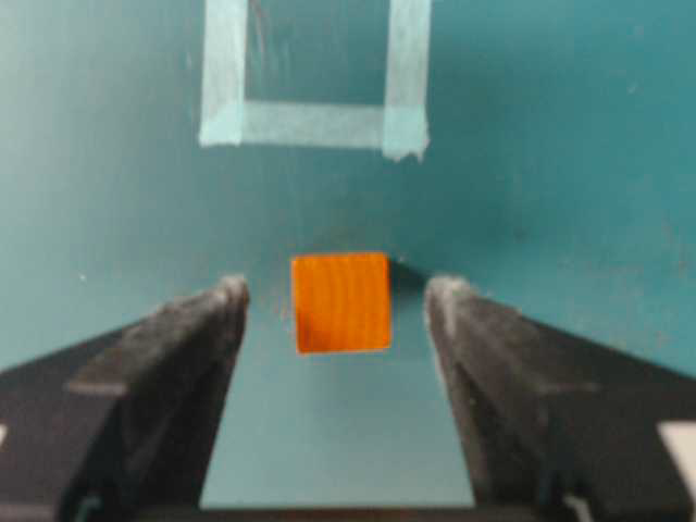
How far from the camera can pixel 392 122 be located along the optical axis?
209 millimetres

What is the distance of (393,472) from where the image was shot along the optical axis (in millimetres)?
211

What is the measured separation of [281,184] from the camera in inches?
8.17

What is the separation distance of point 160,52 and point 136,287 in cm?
6.9

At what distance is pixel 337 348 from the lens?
0.182 meters

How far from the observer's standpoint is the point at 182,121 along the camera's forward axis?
0.675ft

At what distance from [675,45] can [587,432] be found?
0.578 feet

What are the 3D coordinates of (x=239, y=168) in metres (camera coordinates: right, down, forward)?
(-0.030, -0.030, 0.207)

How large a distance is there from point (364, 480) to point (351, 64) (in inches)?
4.85

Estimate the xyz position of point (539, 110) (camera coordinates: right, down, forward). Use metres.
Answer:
(0.059, -0.048, 0.212)

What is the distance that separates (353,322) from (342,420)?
0.041 m

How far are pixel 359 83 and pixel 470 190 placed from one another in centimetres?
4.6

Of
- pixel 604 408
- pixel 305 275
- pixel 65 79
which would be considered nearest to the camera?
pixel 604 408

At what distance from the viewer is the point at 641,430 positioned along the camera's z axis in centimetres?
7.9

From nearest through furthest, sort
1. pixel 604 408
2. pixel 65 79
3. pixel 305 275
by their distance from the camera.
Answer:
pixel 604 408, pixel 305 275, pixel 65 79

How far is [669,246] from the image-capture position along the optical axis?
21.4 centimetres

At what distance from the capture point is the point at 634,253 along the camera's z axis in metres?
0.214

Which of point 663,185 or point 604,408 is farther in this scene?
point 663,185

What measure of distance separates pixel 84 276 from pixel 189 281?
0.030m

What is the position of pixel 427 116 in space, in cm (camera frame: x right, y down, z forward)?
(2.5, -4.6, 21.0)

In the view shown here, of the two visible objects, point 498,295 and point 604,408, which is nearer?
point 604,408

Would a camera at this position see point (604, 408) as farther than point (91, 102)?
No

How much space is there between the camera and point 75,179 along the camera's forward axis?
20.4 centimetres
